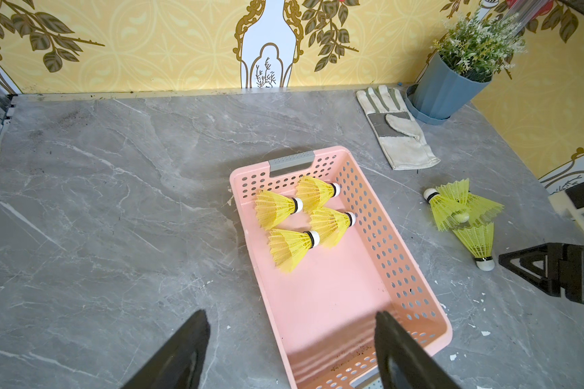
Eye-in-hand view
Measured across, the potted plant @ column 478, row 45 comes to 142 mm.
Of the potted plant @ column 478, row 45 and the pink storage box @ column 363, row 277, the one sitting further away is the potted plant.
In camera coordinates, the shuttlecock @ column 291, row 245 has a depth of 323 mm.
